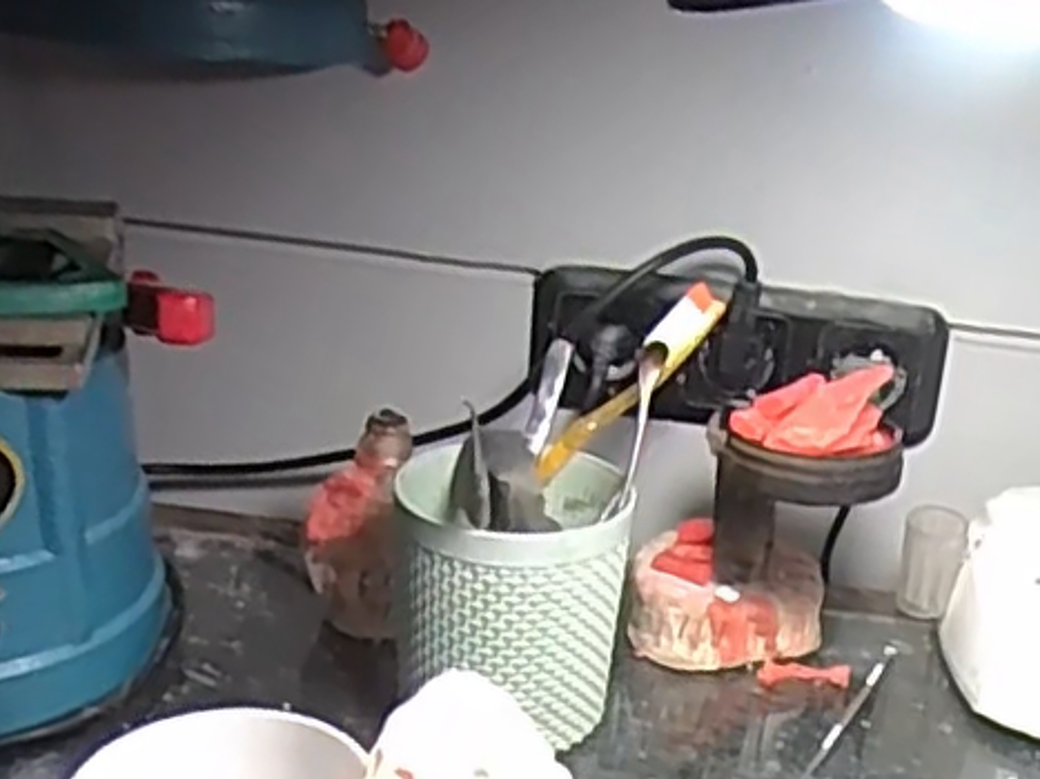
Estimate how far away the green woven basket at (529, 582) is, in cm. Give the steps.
Edges: (571, 461), (569, 750)
Real span ≈ 12.3 cm
Span in pixels = √((571 - 569)² + (750 - 461)²) = 289 px
Focal length ≈ 1320 px
Distance = focal length · real span / span in pixels = 1320 · 12.3 / 289 = 56.2 cm
